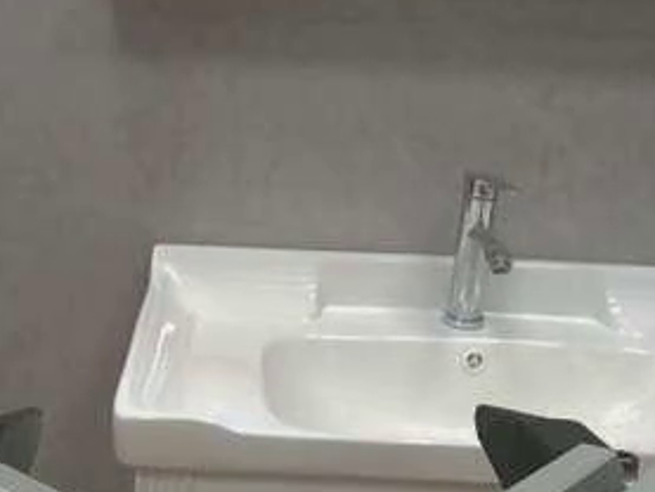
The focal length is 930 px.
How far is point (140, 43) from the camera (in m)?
1.154
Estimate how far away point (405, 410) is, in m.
1.091
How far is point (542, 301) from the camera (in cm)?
118.5
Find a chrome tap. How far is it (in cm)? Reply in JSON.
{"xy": [478, 251], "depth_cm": 111.5}
